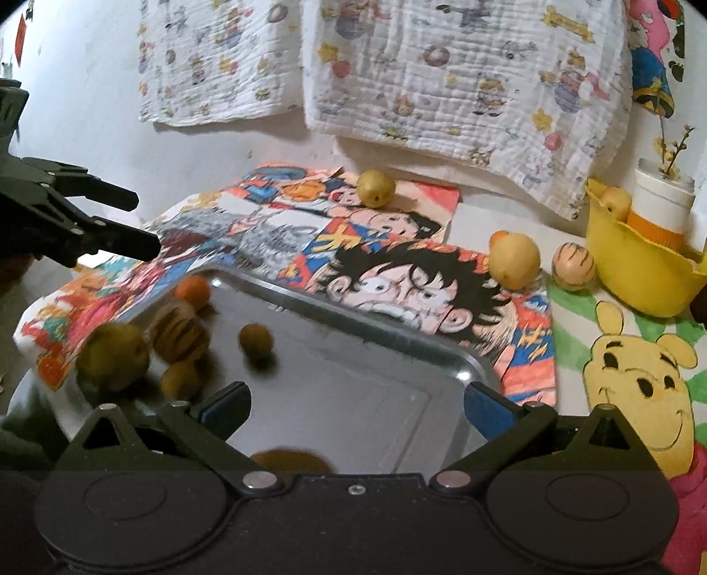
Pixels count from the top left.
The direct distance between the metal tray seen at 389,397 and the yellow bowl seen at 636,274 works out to 11.5 in.
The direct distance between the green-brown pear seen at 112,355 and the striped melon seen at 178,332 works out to 2.1 in.
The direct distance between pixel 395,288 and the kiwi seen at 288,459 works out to 8.2 in.
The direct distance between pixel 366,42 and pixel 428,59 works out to 3.5 in.
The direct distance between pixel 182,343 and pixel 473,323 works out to 9.4 in.
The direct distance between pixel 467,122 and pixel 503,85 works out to 3.0 in.
